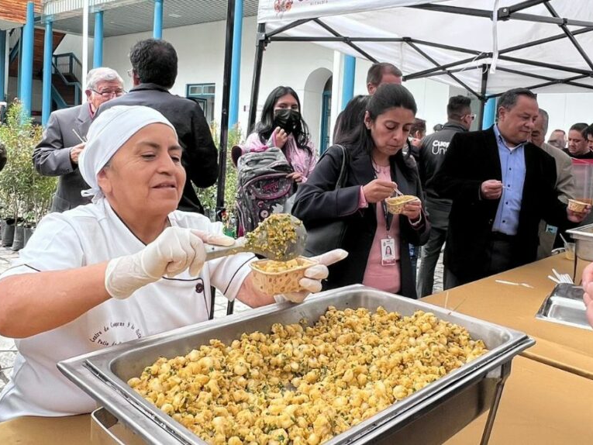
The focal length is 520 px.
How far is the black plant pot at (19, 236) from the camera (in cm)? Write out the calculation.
Endpoints: (21, 225), (16, 251)
Real size: about 35.6 cm
Apparent size = sqrt((21 - 16)^2 + (251 - 225)^2) = 26 px
Depth = focal length * real size / apparent size = 520 * 35.6 / 26 = 712.0 cm
